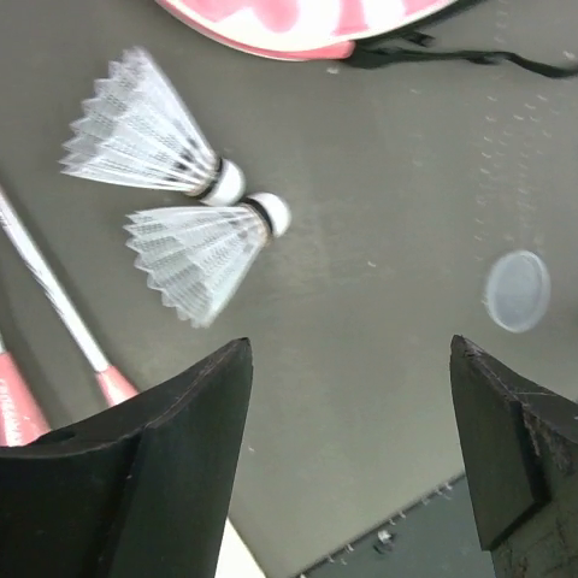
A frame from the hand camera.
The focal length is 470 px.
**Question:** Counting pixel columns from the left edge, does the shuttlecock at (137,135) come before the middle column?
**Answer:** Yes

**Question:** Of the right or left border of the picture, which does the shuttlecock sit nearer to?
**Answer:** Left

